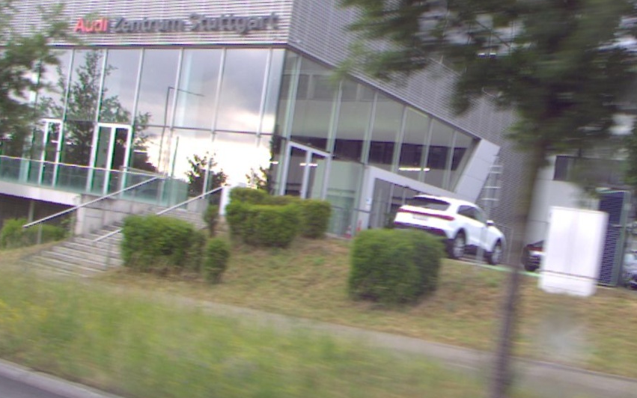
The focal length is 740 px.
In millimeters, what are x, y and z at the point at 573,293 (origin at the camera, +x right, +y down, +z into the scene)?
(5346, 1886, 14902)

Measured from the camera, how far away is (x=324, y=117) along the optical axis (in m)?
58.9

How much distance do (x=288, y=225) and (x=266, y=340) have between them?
9.83 metres

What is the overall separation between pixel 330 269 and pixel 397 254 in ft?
11.6

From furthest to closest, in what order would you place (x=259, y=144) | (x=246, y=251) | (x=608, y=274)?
(x=259, y=144) > (x=246, y=251) > (x=608, y=274)

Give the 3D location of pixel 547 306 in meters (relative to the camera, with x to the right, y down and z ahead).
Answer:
(4.60, 2.06, 14.28)

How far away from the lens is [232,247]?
66.0 ft

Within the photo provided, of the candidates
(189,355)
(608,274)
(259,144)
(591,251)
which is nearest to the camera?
(189,355)

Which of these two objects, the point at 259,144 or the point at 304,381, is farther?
the point at 259,144

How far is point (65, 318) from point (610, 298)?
10.4m

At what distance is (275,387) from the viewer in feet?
23.7

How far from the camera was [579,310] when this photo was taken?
1385 centimetres

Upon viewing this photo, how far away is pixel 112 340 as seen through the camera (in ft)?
30.0

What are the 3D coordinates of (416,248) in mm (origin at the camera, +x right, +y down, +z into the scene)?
(2024, 967, 15118)

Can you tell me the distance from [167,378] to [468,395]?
3082 mm

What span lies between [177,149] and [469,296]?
20100 mm

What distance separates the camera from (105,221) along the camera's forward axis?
78.3 ft

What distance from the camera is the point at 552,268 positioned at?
50.1ft

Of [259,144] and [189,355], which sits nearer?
[189,355]

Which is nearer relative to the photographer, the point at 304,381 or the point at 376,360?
the point at 304,381

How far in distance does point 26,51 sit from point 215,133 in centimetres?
1678

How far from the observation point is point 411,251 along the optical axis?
48.9 feet

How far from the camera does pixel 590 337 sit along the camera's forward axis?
492 inches
